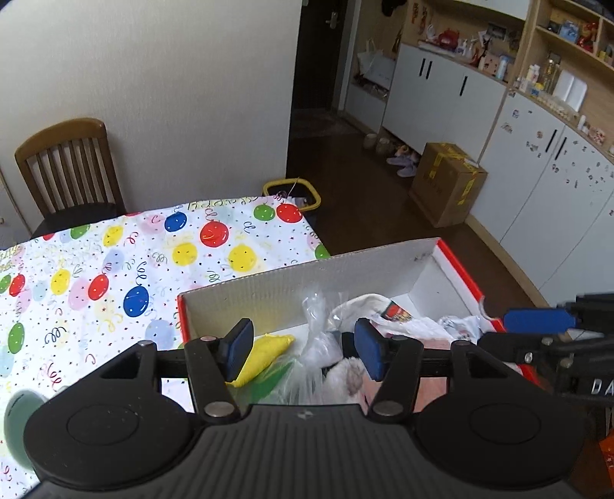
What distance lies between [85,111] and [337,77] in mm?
2371

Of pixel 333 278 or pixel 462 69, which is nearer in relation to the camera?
pixel 333 278

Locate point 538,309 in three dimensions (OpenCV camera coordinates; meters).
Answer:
(0.179, 0.041, 0.163)

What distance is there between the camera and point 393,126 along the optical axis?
203.4 cm

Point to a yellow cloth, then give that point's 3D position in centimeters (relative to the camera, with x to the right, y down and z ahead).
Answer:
(268, 351), at (-3.4, 9.1, 26.2)

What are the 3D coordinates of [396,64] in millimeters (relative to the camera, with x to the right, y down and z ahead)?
(704, -1450, 1745)

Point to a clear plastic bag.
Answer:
(318, 338)

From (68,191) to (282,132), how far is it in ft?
2.978

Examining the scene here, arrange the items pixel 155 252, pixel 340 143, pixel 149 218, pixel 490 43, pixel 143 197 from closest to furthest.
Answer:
pixel 155 252 < pixel 149 218 < pixel 143 197 < pixel 490 43 < pixel 340 143

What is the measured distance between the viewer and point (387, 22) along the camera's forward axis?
186.5cm

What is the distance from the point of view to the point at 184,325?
0.195m

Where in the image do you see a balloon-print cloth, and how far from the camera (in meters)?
(114, 268), 0.336 meters

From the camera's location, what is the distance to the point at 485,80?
1.173 metres

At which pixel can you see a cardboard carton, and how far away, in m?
(447, 184), 1.410 m

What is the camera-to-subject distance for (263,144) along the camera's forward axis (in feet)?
3.670

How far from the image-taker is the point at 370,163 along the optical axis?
2.025 meters

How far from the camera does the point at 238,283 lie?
0.231m

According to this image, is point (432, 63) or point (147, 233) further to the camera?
point (432, 63)

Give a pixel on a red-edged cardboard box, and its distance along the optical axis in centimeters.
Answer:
(307,276), 25.7 centimeters

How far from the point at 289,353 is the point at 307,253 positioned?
0.151 meters

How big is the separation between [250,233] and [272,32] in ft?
2.736

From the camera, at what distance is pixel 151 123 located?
0.845 metres
